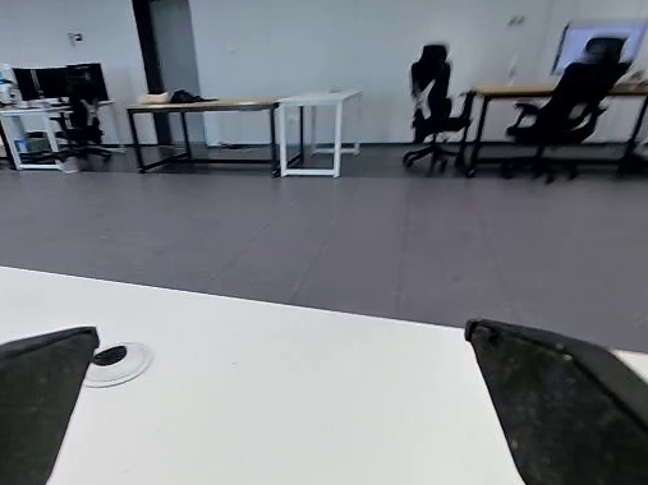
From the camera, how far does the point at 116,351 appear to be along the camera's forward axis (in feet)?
1.098

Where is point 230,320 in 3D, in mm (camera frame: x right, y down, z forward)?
(-93, 78, 373)

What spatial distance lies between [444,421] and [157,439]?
200mm

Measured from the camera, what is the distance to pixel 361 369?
31.0cm

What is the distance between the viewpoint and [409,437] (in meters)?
0.252

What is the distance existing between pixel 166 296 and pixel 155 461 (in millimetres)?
215

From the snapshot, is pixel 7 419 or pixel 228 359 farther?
pixel 228 359

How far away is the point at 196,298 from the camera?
1.360 ft

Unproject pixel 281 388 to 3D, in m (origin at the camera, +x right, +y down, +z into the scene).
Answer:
(-0.033, 0.116, 0.293)

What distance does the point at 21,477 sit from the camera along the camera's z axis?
60 millimetres

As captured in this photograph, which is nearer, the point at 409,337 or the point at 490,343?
the point at 490,343

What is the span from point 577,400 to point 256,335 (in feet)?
1.027

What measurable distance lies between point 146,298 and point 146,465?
22.2 cm

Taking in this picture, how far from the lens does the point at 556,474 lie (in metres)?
0.067

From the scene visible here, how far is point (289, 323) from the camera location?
1.210ft

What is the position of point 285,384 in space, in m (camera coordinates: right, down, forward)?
(-0.030, 0.114, 0.296)

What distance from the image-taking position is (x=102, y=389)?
0.292m

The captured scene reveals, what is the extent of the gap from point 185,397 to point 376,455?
0.493 ft

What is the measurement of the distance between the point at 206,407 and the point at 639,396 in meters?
0.276

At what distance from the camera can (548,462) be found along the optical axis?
70 millimetres

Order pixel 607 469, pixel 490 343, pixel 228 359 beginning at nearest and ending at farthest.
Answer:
pixel 607 469 → pixel 490 343 → pixel 228 359

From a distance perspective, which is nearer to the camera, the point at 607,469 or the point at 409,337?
the point at 607,469

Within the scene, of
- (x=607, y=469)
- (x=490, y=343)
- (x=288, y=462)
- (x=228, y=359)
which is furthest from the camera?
(x=228, y=359)
